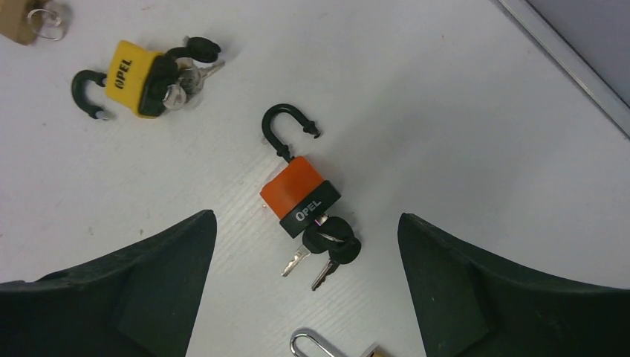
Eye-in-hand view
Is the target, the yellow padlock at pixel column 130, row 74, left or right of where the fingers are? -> Left.
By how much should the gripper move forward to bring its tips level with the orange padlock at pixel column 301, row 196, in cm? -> 5.3 cm or so.
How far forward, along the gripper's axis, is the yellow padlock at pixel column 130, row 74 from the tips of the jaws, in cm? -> 11.9 cm more.
